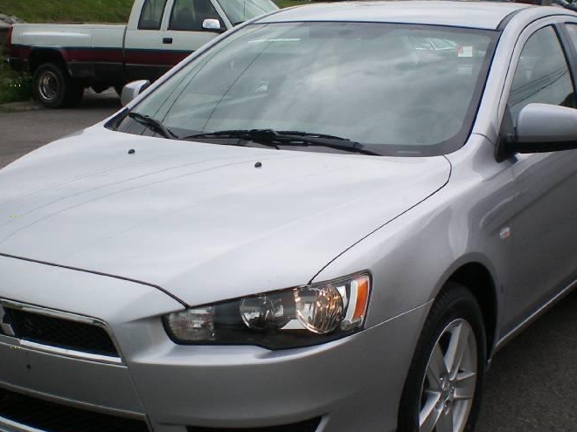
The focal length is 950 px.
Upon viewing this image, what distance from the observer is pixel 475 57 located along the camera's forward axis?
13.0 feet

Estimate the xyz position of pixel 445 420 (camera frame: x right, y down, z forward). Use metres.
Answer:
(0.53, 0.69, 3.21)

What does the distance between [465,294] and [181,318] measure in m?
1.08

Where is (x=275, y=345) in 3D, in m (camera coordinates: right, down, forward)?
(-0.03, 0.35, 2.60)

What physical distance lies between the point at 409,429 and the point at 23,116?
12446 millimetres

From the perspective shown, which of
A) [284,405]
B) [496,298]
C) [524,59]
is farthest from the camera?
[524,59]

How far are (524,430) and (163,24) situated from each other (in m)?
12.5

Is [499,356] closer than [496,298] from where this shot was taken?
No

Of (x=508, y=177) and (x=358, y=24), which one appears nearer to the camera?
(x=508, y=177)

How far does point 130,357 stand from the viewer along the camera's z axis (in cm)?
256

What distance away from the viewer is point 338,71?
404cm

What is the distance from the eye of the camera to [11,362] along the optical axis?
2.71 metres

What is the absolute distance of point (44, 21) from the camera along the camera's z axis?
904 inches

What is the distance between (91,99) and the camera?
17.3 meters

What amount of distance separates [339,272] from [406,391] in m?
0.48

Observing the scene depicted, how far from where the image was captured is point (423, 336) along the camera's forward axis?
2943mm

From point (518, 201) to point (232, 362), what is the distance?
158cm

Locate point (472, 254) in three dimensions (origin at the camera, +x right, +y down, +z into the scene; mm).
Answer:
(623, 130, 3220)

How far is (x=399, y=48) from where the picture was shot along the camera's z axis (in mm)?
4077

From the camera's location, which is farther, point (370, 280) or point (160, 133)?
point (160, 133)

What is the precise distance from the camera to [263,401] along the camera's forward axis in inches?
101

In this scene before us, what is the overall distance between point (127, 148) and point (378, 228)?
4.40 feet

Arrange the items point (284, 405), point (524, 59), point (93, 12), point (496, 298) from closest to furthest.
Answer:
point (284, 405) < point (496, 298) < point (524, 59) < point (93, 12)
